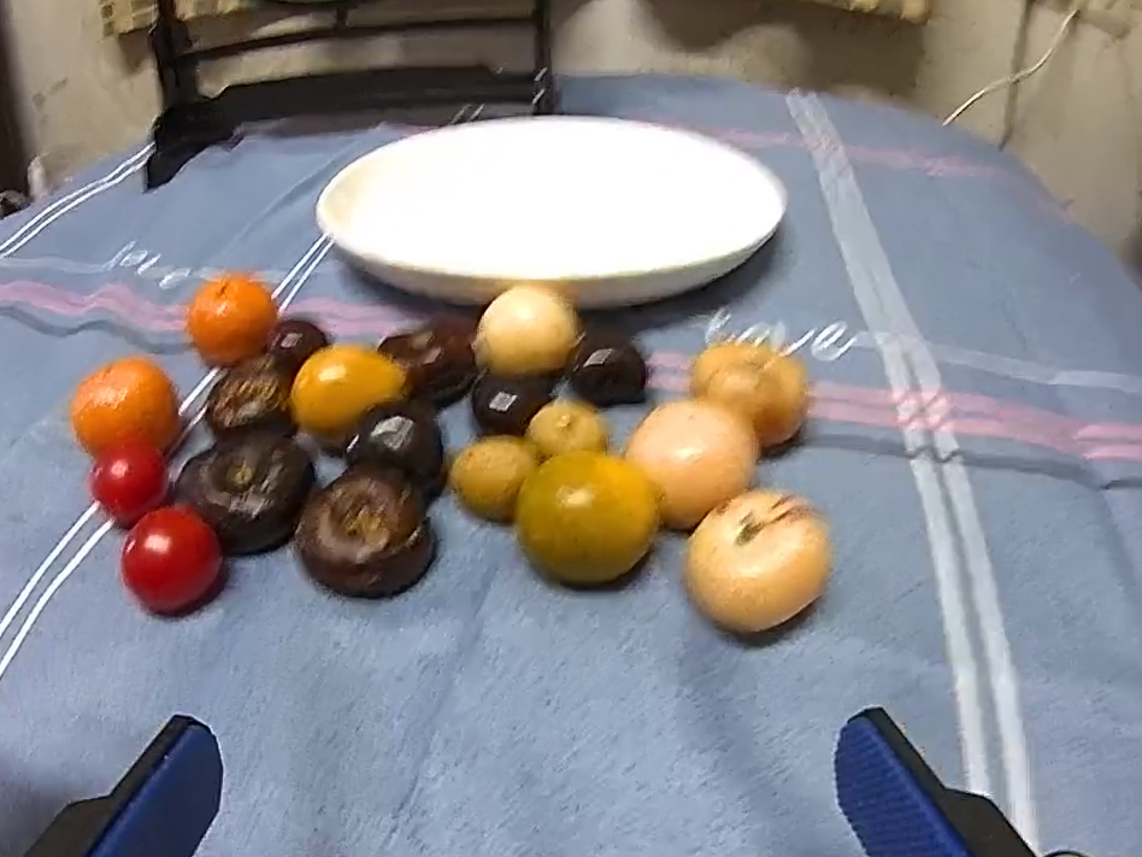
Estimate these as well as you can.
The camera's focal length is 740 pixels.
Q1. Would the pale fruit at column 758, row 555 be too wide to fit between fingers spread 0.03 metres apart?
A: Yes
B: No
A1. A

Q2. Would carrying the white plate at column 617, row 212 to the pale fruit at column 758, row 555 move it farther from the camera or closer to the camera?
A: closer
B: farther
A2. A

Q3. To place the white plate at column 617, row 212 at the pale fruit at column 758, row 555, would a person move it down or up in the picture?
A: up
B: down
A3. B

